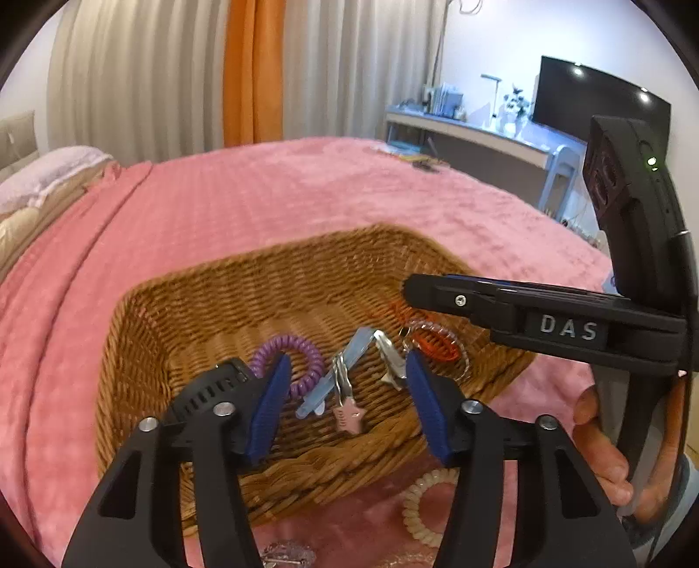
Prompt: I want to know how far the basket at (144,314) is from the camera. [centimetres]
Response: That's 17.2 cm.

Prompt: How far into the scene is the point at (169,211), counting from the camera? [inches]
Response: Roughly 17.2 in from the viewpoint.

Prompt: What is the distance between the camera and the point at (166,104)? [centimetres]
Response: I'd say 108.4 cm.

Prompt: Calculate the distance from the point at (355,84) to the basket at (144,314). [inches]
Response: It's about 83.2 in.

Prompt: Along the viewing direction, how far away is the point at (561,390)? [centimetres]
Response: 18.1 cm or so.

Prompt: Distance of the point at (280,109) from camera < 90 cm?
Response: no

